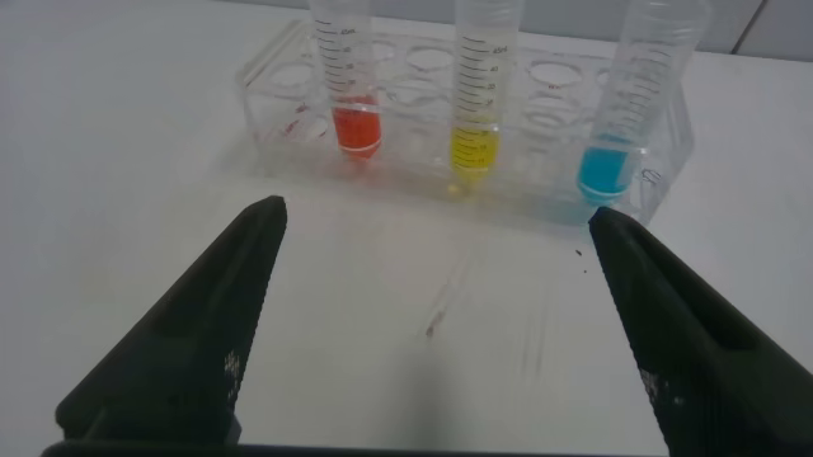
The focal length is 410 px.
(1) So how far away from us is the yellow liquid at pixel column 475, row 144 in this picture, in centimetres? Answer in JSON.
Solution: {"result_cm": 22.6}
(2) Could you tell me whether the yellow liquid at pixel column 475, row 144 would fit into a gap 1.1 cm wide? Answer in JSON.
Solution: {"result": false}
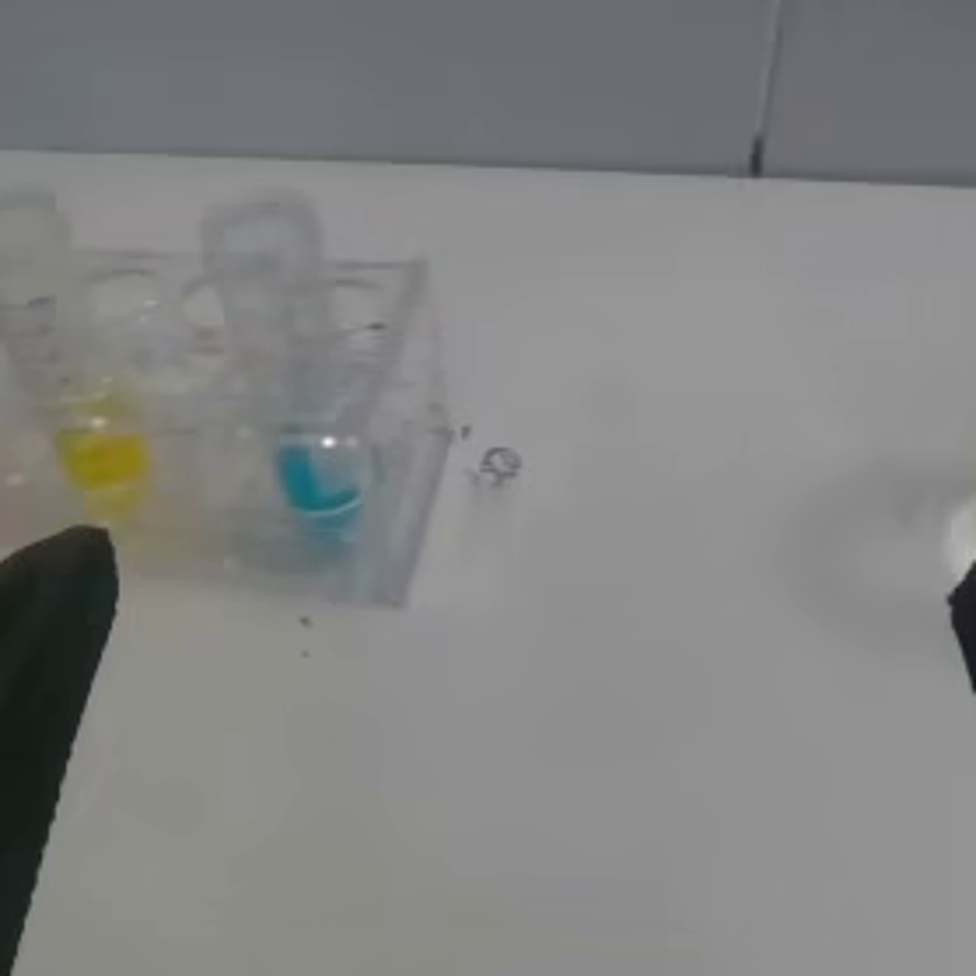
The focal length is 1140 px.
(3) So how far away from us is the yellow liquid at pixel column 103, row 453 in this picture, in centimetres? Answer in JSON.
Solution: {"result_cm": 35.3}
